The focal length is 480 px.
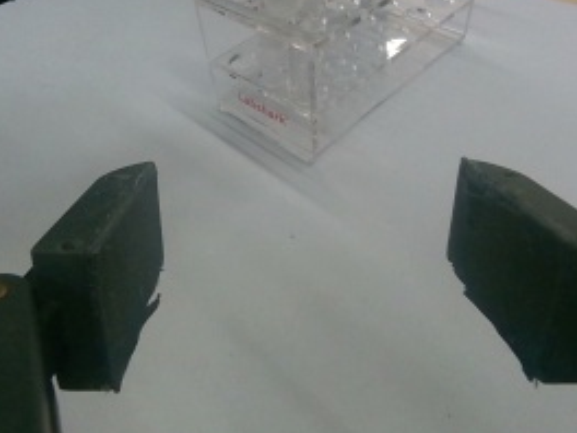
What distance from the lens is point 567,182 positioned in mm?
236

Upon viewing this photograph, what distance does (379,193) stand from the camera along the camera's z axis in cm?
23.9

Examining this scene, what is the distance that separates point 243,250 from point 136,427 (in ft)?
0.281

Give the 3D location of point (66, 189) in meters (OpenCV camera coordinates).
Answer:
(-0.121, -0.015, 0.253)

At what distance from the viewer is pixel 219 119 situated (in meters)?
0.284

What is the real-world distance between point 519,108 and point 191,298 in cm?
21.1

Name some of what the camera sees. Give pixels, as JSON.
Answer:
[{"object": "clear rack", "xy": [335, 77]}]

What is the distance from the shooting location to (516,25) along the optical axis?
0.328 metres

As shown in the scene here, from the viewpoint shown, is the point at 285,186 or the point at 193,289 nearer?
the point at 193,289

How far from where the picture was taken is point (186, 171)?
25.8 cm

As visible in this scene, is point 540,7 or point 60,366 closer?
point 60,366

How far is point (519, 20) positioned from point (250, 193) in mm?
237

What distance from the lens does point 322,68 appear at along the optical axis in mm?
226

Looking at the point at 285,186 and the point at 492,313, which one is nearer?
the point at 492,313

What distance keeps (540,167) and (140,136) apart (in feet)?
0.722

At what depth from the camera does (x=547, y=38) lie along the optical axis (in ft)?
1.039

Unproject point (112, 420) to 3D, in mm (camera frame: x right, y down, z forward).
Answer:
(-66, 76, 176)

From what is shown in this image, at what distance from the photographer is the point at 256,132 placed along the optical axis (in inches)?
10.80
